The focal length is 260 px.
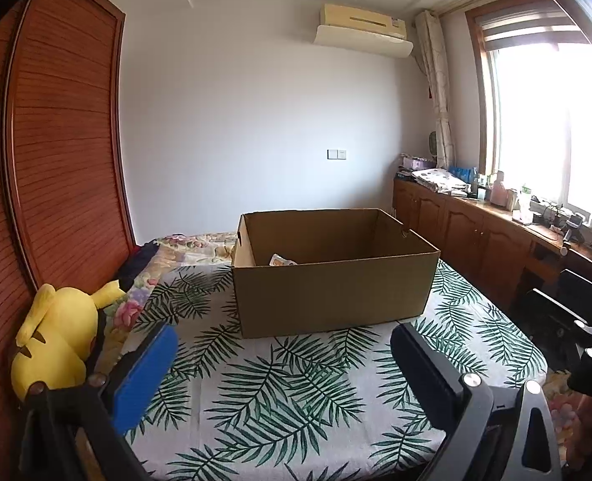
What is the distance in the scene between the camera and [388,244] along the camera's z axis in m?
0.507

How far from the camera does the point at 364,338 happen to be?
0.351 m

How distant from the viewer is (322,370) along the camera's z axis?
0.978ft

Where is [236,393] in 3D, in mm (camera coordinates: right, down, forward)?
(-69, 183, 259)

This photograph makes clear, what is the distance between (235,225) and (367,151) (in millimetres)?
1372

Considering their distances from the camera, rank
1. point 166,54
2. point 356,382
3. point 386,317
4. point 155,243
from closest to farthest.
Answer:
point 356,382 < point 386,317 < point 155,243 < point 166,54

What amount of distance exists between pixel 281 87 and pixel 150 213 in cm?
159.1

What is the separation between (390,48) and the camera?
166.9cm

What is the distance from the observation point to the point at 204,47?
1587mm

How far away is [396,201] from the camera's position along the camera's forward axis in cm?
226.8

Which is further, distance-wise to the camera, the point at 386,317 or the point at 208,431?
the point at 386,317

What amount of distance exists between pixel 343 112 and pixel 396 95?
0.584 m

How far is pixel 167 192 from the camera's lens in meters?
2.013

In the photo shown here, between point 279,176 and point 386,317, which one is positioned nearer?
point 386,317

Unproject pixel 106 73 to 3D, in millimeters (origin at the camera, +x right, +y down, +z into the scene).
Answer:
(-876, -806, 753)

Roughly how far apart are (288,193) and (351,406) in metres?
2.054

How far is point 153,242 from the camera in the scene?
1.266 metres

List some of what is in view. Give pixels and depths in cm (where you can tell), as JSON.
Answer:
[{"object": "leaf-print cloth", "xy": [287, 395], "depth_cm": 26.1}, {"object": "yellow plush toy", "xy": [57, 337]}, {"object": "wooden wardrobe", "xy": [38, 183]}, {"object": "open cardboard box", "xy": [331, 295], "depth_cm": 33.8}, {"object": "snack packet", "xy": [282, 260]}]
